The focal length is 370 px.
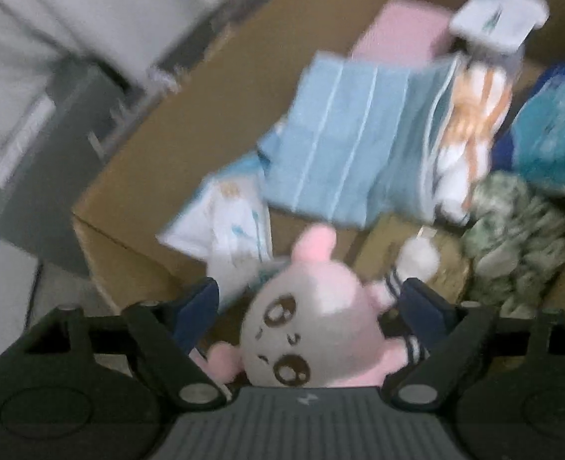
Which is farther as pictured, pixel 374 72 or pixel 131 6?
pixel 131 6

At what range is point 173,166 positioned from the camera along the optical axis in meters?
0.322

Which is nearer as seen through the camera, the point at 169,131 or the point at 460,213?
the point at 460,213

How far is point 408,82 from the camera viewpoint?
0.920ft

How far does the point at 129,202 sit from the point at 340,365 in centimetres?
22.4

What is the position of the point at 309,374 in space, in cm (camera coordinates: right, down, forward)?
(1.3, 7.6, 18.5)

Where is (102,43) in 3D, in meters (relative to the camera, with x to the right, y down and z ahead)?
(-0.587, -0.584, 0.984)

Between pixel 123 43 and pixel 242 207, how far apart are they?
107.0 cm

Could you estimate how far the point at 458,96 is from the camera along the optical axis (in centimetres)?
25.8

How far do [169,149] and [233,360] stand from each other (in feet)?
0.618

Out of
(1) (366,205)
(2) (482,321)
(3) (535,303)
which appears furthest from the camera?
(1) (366,205)

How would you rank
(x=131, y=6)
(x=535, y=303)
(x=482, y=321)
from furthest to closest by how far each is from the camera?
(x=131, y=6), (x=535, y=303), (x=482, y=321)

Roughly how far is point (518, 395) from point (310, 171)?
10.92 inches

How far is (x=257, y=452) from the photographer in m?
0.047

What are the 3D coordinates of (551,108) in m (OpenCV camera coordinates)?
(0.183, -0.083, 0.196)

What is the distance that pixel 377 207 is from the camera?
27.2 centimetres

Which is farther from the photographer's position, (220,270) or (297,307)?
(220,270)

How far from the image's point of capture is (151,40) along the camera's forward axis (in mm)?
1128

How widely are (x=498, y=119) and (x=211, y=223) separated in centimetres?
25.1

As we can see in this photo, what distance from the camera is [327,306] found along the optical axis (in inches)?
7.82

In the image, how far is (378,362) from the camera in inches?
7.40

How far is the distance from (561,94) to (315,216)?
21.7 centimetres

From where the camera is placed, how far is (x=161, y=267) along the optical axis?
0.349 meters
